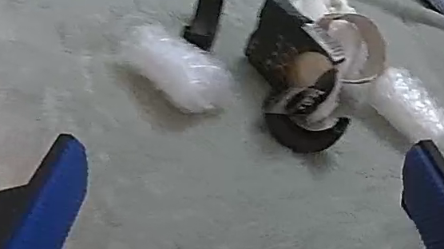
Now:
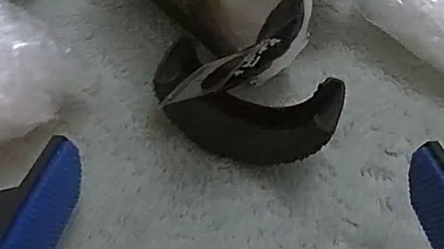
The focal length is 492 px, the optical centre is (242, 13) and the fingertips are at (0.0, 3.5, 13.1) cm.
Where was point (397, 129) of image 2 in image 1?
[379, 161]
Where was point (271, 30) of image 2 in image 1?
[318, 85]
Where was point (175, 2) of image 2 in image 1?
[275, 73]
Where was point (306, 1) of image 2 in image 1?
[338, 77]
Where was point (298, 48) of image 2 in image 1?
[331, 105]
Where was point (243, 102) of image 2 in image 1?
[299, 126]
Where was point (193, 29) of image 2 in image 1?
[280, 86]
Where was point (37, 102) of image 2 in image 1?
[210, 99]
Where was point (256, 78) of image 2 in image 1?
[309, 117]
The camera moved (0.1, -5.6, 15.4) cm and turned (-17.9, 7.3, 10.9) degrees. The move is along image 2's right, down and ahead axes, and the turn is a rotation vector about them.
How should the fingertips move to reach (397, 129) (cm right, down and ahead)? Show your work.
Match in image 1: (379, 161)
Lens distortion: noticeable, but triangulation still works here
Corrected for the turn = (379, 161) rotated by (17.9, -7.3, -10.9) degrees = (319, -19)
Shift in y = -19 - 129 = -148 px
Pixels from centre = -19 - 13 = -32 px
Depth = (focal length * move down - pixels from centre * move ahead) / shift = (492 * (-5.6) - (-32) * 15.4) / (-148) = (-2755.2 - (-492.8)) / (-148) = -2262.4 / (-148) = 15.3 cm
Right of the camera ~ 5.1 cm
Down from the camera ~ 3.8 cm
From the fingertips = (right, down, depth) - fingertips = (5.1, 3.8, 15.3) - (0.0, 3.5, 13.1) = (5.1, 0.3, 2.2) cm
Between the fingers? no
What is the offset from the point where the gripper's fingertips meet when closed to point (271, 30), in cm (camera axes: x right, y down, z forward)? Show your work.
Match in image 1: (318, 85)
Lens distortion: small
Corrected for the turn = (318, 85) rotated by (17.9, -7.3, -10.9) degrees = (252, -79)
Shift in y = -79 - 30 = -109 px
Pixels from centre = -79 - 13 = -92 px
Depth = (focal length * move down - pixels from centre * move ahead) / shift = (492 * (-5.6) - (-92) * 15.4) / (-109) = (-2755.2 - (-1416.8)) / (-109) = -1338.4 / (-109) = 12.3 cm
Right of the camera = (x - centre x) * depth / focal length = (271 - 242) * 12.3 / 492 = 0.7 cm
Down from the camera = (y - centre y) * depth / focal length = (30 - 13) * 12.3 / 492 = 0.4 cm
From the fingertips = (right, down, depth) - fingertips = (0.7, 0.4, 12.3) - (0.0, 3.5, 13.1) = (0.7, -3.1, -0.8) cm
Between the fingers? no
